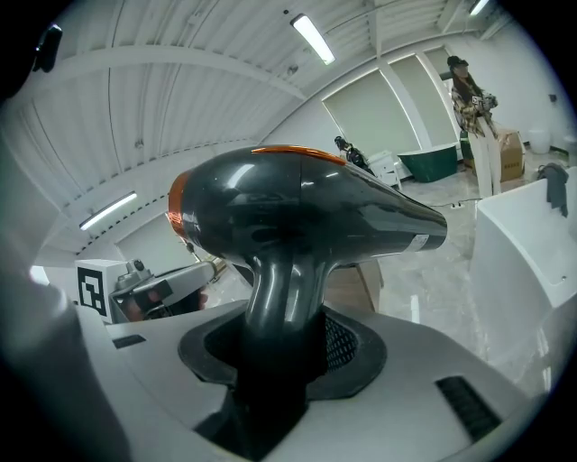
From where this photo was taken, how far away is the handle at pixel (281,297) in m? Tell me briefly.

Maybe 0.07 m.

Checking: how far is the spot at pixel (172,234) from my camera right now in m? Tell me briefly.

3.36 m or so.

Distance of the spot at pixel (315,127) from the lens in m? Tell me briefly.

Approximately 2.82 m.

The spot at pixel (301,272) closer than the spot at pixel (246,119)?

Yes

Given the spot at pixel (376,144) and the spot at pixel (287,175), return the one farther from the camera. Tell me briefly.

Looks like the spot at pixel (376,144).

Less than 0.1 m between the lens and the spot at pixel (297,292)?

Yes

